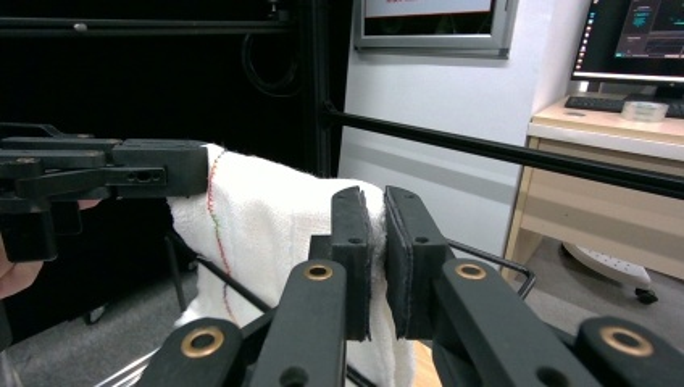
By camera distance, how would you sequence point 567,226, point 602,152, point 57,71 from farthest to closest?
point 567,226 > point 602,152 > point 57,71

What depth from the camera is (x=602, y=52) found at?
50.09 inches

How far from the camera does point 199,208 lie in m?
0.176

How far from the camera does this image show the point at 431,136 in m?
1.058

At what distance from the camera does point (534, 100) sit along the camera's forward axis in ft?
3.633

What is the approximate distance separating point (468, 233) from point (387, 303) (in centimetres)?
142.3

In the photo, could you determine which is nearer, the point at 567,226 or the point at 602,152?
the point at 602,152

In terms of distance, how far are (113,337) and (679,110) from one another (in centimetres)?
206.0

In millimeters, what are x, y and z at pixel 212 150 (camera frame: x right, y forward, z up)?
(-65, 176, 21)

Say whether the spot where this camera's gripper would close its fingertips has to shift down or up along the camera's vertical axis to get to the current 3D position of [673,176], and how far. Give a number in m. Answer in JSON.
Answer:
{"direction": "up", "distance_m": 0.041}

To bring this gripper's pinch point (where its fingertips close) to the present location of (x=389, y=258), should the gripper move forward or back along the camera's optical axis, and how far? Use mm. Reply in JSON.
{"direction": "back", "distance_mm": 21}

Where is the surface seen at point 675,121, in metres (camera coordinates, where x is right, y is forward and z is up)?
(0.981, 1.025, 0.211)

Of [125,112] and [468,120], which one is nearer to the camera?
[125,112]

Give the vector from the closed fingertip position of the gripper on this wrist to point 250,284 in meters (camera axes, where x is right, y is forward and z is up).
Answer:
(-0.052, 0.054, -0.037)

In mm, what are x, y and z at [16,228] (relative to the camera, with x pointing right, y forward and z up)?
(-137, 147, -15)

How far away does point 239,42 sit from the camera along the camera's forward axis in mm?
1252

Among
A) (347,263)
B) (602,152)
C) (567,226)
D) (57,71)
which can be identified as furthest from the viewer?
(567,226)

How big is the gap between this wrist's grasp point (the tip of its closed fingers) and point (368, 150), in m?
1.547

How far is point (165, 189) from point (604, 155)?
47.80 inches

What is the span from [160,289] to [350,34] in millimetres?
1374

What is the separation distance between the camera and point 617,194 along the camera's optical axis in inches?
42.20

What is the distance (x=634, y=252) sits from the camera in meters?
1.084

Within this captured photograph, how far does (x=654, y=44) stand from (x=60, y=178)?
5.366 ft

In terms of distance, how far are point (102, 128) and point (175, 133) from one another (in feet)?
0.706

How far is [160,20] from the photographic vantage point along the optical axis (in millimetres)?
1028

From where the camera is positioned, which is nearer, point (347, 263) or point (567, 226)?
point (347, 263)

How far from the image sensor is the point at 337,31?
4.529ft
